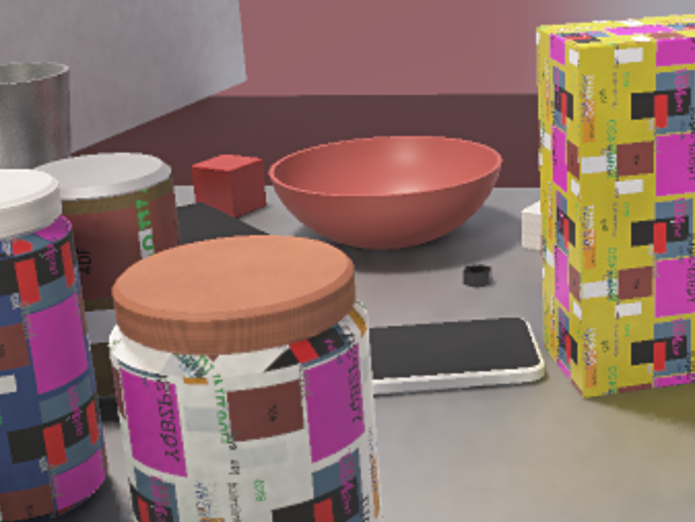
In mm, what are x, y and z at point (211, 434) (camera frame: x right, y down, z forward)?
(-43, 56, 414)

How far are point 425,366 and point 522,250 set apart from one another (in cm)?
20.6

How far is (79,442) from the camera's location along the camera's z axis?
21.01 inches

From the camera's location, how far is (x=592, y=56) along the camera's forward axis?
0.550 metres

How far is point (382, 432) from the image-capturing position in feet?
1.926

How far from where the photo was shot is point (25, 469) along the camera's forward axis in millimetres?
521

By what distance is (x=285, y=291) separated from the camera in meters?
0.418

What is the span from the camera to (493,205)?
917 millimetres

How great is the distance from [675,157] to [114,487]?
28.9cm

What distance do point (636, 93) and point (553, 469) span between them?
170mm

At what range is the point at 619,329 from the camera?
593 millimetres

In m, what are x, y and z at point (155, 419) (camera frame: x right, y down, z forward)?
(-0.062, 0.052, 0.421)

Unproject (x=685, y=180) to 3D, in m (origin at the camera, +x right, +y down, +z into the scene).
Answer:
(0.156, -0.037, 0.574)

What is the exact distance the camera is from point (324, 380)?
16.50 inches

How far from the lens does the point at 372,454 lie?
45.1 cm
